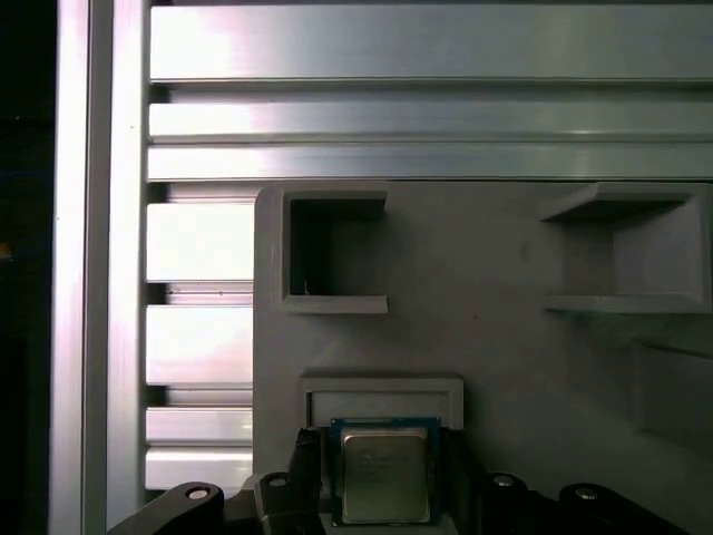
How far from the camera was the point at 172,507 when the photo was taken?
9.8 centimetres

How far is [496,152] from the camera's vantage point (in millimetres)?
174

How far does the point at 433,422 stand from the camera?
0.15 metres

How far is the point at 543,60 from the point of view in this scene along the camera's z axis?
175 mm

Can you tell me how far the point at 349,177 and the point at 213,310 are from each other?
0.244 feet

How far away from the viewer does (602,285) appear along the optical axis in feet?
0.54

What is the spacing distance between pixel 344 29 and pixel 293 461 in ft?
0.53

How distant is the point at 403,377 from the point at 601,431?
7.7 centimetres

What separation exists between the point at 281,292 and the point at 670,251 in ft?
0.39

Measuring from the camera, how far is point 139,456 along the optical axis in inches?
6.73

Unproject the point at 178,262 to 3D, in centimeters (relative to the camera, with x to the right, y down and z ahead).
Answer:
(-7.0, -0.4, 17.3)

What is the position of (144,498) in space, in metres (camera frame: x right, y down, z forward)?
(-0.083, 0.088, 0.171)

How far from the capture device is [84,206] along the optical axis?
0.17 metres

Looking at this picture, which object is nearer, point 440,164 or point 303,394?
point 303,394

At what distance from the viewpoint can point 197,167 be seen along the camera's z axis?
0.17 m

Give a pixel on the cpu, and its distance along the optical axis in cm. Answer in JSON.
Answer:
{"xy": [383, 474], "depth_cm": 14.9}

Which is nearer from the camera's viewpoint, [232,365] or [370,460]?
[370,460]
